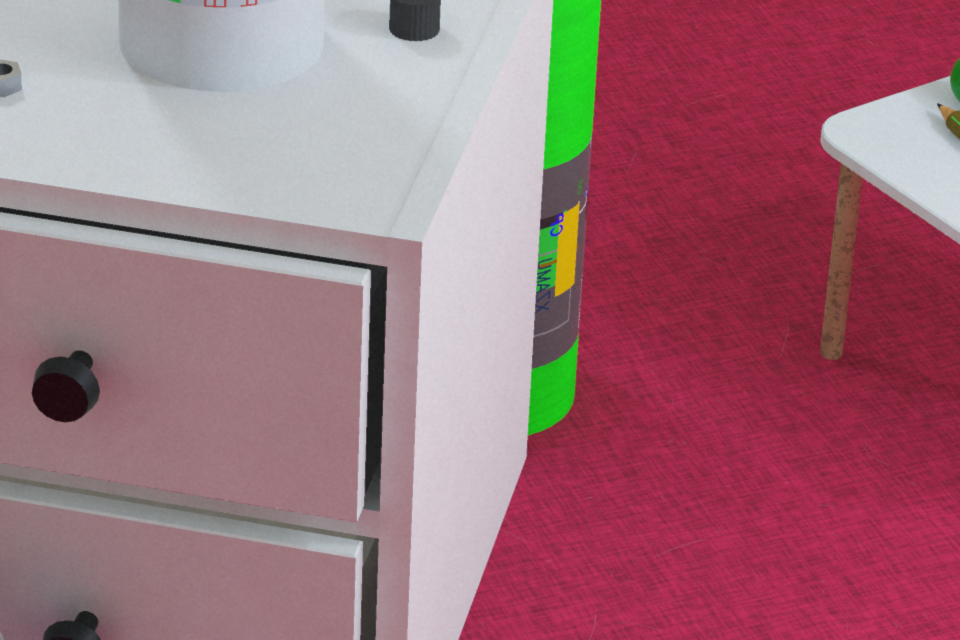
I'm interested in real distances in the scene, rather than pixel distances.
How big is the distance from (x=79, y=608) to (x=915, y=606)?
409 mm

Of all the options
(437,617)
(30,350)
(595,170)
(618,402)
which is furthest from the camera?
(595,170)

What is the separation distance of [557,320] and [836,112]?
1.240 ft

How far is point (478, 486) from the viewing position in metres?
1.650

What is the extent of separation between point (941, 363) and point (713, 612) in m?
0.255

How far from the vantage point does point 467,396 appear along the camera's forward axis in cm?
158.1

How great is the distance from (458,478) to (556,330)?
0.203 metres

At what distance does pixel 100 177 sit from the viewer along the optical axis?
1448 millimetres

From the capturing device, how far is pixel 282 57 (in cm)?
151.3

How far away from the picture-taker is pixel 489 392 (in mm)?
1640

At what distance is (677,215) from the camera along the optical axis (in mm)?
1986

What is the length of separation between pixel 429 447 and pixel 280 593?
0.088 metres

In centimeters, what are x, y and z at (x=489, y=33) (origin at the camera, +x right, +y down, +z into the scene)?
(0.4, -12.5, 156.2)

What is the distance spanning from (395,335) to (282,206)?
0.069 m

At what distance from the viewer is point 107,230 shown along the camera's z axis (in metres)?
1.444

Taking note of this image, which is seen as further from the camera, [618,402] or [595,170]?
[595,170]

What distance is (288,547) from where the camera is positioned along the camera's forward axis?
4.912ft

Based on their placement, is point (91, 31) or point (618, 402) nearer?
point (91, 31)

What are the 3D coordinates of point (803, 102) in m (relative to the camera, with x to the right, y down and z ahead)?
(0.189, -0.127, 2.098)

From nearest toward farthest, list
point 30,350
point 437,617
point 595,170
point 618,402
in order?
1. point 30,350
2. point 437,617
3. point 618,402
4. point 595,170

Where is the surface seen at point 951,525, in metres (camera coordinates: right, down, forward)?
(0.230, 0.100, 1.752)

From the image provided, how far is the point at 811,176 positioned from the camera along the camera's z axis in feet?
6.652
